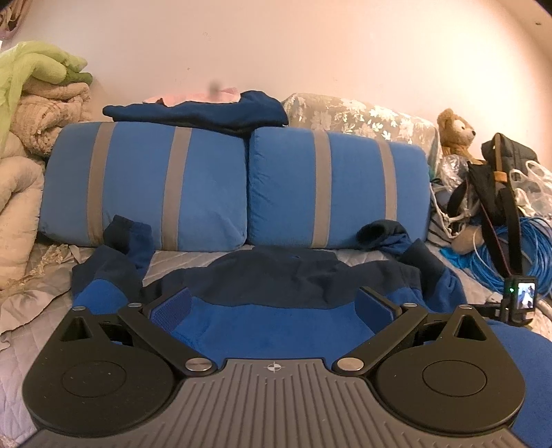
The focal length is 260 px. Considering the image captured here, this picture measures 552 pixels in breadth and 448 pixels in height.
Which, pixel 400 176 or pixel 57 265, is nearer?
pixel 57 265

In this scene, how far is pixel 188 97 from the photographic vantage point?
2.218 ft

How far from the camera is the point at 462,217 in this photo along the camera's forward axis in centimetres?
67.4

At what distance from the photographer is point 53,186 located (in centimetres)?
46.3

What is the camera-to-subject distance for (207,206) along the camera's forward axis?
60.1 cm

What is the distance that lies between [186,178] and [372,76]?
87.4 cm

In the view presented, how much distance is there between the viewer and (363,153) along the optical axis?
2.228ft

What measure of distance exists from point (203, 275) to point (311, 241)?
32.3 cm

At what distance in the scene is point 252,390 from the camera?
5.2 cm

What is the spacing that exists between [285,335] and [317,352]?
2.21 inches

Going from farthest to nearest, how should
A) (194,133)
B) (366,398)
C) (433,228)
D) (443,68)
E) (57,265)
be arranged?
1. (443,68)
2. (433,228)
3. (194,133)
4. (57,265)
5. (366,398)

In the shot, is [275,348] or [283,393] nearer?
[283,393]

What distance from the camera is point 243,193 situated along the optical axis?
25.45 inches

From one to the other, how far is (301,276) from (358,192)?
31.7cm

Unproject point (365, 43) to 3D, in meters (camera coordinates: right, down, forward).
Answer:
(0.396, -0.793, 0.832)

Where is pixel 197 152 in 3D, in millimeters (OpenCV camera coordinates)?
(-184, -189, 597)

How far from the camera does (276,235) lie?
66.1 cm

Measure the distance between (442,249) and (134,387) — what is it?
2.846 ft

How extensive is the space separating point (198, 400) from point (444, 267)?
55.5 cm

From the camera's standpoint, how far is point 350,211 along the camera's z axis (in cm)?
67.3

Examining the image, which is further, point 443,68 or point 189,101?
point 443,68

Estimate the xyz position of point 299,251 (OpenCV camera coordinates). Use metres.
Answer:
(0.058, 0.048, 0.560)

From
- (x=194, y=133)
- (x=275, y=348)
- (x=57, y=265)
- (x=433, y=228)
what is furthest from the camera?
(x=433, y=228)
